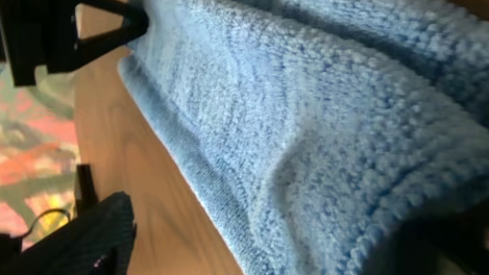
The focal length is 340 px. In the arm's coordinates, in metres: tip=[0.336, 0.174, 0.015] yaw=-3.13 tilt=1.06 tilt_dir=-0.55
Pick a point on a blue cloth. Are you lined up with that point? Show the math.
Blue cloth: at (319, 82)
Spot straight below the gripper: (287, 210)
Gap right in the image: about 0.011 m
Gap up in the image: about 0.038 m
Image right, in the arm's axes = (cos(yaw), sin(yaw)) = (cos(-3.13), sin(-3.13)) = (-1.000, -0.012)
Image up, in the arm's axes = (-sin(yaw), cos(yaw)) = (0.012, -1.000)
Move = gap right * image right + gap up * image up = 0.011 * (-1.000, -0.012) + 0.038 * (0.012, -1.000) = (-0.011, -0.038) m
Target = tip + move = (0.336, 0.174) + (-0.011, -0.038) = (0.325, 0.136) m
Distance to move = sqrt((-0.011)^2 + (-0.038)^2) = 0.040 m
Lined up (within 0.02 m)? 0.040 >= 0.02, so no
